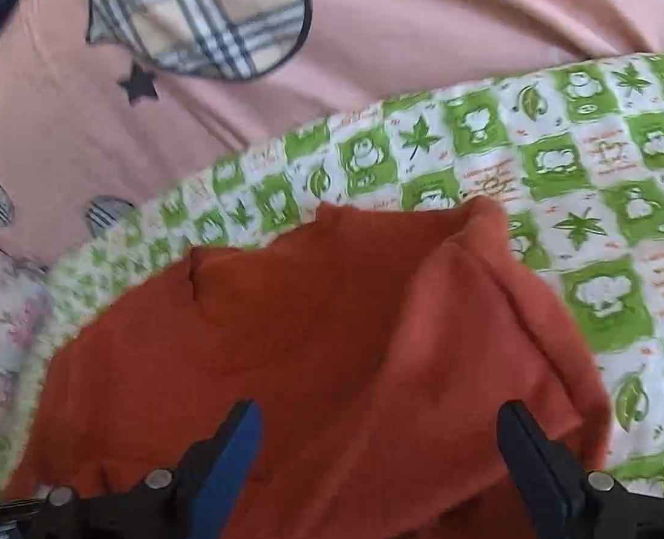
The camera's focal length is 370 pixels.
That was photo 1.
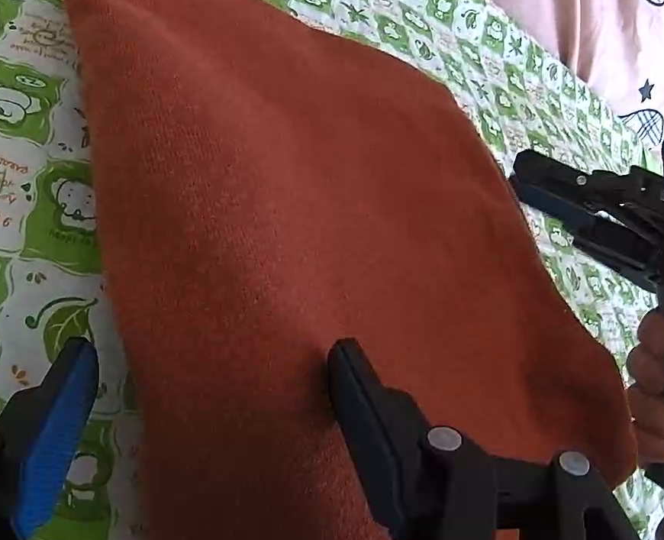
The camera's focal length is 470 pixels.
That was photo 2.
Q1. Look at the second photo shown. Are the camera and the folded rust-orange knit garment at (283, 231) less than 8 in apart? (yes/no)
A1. yes

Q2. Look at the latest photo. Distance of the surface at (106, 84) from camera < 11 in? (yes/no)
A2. yes

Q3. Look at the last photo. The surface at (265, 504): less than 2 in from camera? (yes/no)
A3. no

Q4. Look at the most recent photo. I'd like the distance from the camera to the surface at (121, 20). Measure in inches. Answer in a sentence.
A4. Its depth is about 6.2 in.

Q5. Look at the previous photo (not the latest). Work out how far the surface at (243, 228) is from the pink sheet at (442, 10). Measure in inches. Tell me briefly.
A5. Around 9.3 in, point to point.

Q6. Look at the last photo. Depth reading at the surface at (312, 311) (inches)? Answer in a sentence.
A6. It's 5.4 in away.

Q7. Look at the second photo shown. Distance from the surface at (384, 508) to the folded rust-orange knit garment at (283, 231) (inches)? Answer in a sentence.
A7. My estimate is 3.6 in.

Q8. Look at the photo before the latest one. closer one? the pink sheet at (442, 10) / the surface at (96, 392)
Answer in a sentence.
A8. The pink sheet at (442, 10) sits closer.

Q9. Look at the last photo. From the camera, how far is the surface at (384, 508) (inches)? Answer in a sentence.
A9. It's about 3.1 in away.

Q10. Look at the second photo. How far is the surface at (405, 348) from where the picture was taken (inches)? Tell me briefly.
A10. 6.6 in from the camera.

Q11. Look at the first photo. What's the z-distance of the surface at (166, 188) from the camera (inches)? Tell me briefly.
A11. Maybe 14.7 in.

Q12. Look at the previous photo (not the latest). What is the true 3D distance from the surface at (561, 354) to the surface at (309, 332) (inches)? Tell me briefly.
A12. approx 5.6 in

